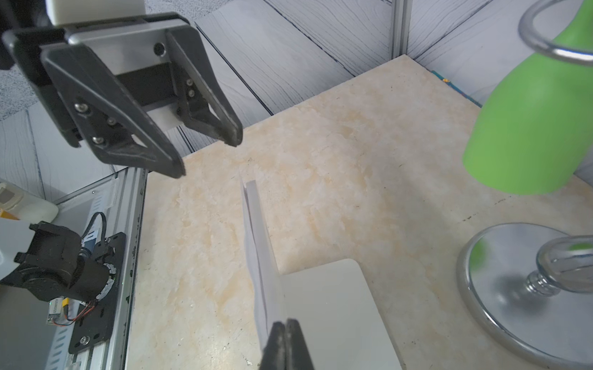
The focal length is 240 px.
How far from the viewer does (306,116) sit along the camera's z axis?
0.554m

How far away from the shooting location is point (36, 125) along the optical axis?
47.7cm

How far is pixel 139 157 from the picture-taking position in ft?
0.442

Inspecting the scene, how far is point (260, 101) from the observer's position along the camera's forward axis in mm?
600

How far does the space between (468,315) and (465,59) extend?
1.363 feet

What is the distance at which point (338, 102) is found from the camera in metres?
0.552

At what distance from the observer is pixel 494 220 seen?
1.107 feet

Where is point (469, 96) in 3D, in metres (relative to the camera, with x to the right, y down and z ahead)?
(0.334, -0.160, 0.480)

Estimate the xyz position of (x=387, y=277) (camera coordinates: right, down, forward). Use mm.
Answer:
(123, 119, 328)

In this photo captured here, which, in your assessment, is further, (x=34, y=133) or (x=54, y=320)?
(x=34, y=133)

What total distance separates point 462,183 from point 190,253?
467mm

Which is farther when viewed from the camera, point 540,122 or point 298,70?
point 298,70

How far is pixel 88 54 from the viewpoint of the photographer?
116mm

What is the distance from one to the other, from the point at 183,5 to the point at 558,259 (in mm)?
611

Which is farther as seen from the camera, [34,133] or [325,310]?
[34,133]

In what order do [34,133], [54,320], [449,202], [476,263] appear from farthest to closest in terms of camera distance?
1. [34,133]
2. [54,320]
3. [449,202]
4. [476,263]

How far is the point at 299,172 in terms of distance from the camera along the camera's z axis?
0.468 meters

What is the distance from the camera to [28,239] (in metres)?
0.312

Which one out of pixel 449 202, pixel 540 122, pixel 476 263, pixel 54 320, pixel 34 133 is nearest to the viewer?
pixel 540 122

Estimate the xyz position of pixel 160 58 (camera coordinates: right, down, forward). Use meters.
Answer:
(-0.085, -0.074, 0.148)

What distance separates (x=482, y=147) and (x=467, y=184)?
0.598 feet

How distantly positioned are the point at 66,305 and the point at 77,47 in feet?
1.665

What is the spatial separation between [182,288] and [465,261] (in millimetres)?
421
